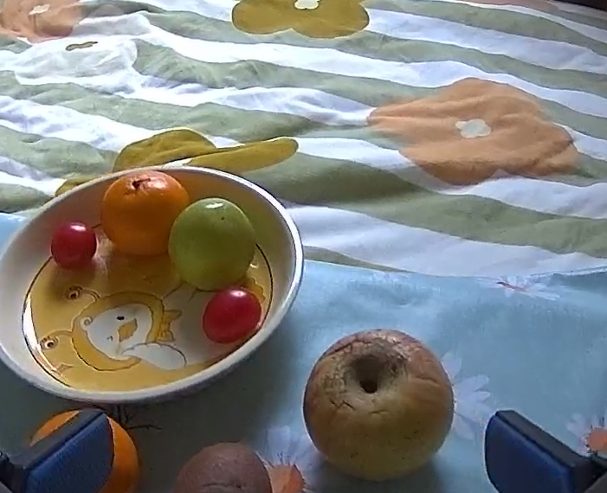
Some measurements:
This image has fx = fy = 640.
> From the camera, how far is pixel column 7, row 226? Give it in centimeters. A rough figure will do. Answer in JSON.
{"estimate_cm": 47}
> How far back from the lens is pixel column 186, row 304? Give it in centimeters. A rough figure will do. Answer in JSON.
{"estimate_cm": 39}
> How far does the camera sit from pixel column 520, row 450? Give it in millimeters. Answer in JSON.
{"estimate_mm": 114}
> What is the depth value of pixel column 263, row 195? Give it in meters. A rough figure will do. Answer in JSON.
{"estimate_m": 0.43}
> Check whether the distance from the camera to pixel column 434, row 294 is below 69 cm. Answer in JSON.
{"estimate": true}
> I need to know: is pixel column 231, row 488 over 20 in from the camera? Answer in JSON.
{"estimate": false}
